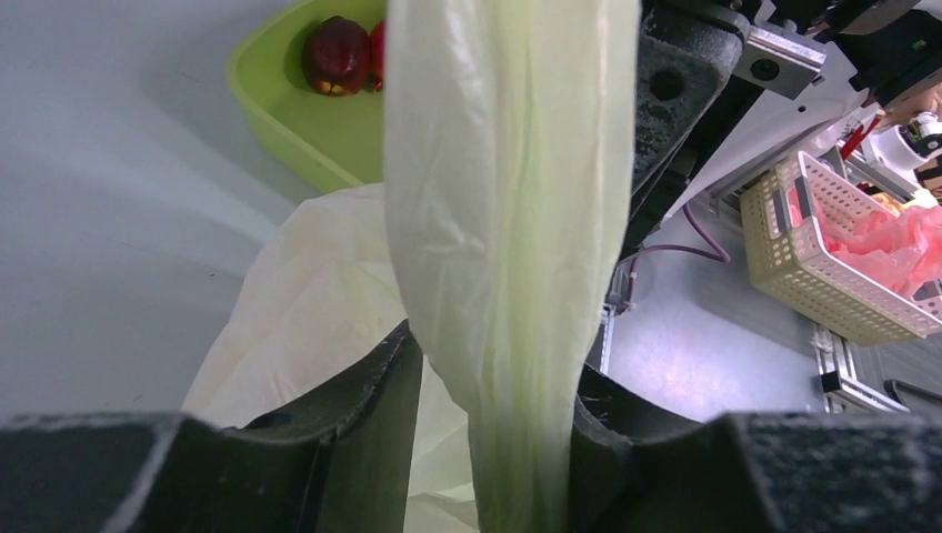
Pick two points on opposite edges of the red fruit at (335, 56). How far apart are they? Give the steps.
True size: about 7.3 cm
Edge pixels: (302, 56), (370, 56)
Apparent size = 370 - 302 = 68 px
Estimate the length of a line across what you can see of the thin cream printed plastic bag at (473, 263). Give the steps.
True size: about 4.4 cm
Edge pixels: (393, 261), (611, 268)
Apparent size = sqrt((611 - 393)^2 + (268 - 261)^2) = 218 px
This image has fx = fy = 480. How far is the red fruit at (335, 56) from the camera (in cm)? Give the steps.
Distance from the camera = focal length * true size / apparent size = 480 * 7.3 / 68 = 51.5 cm
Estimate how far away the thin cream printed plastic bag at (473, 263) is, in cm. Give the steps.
Distance from the camera = focal length * true size / apparent size = 480 * 4.4 / 218 = 9.7 cm
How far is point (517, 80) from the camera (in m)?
0.088
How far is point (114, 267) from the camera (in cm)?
39.5
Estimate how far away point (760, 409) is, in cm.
62.8
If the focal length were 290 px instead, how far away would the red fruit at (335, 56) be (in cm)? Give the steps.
Distance from the camera = focal length * true size / apparent size = 290 * 7.3 / 68 = 31.1 cm
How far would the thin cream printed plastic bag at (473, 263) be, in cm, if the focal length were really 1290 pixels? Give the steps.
Distance from the camera = focal length * true size / apparent size = 1290 * 4.4 / 218 = 26.0 cm
